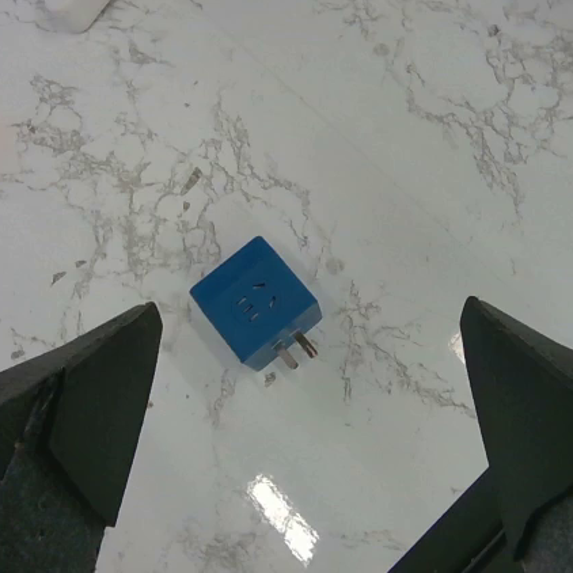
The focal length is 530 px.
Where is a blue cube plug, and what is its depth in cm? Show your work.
Pixel: (254, 300)
Opposite edges: (227, 342), (301, 283)
Size in the image = sqrt((301 - 227)**2 + (342 - 283)**2) = 95 px
Actual size ~ 5.8 cm
Distance = focal length * actual size / size in the image = 530 * 5.8 / 95 = 32.4 cm
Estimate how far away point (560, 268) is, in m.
0.379
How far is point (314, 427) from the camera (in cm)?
35.8
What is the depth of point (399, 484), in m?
0.343
